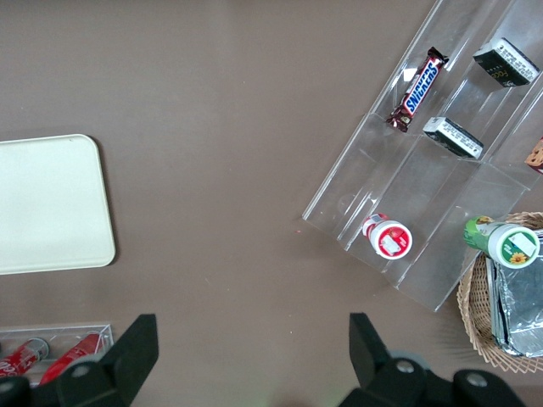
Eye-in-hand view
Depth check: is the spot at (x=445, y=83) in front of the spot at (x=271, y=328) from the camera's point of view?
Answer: yes
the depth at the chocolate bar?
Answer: 50.3 cm
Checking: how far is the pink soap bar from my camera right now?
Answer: not in frame
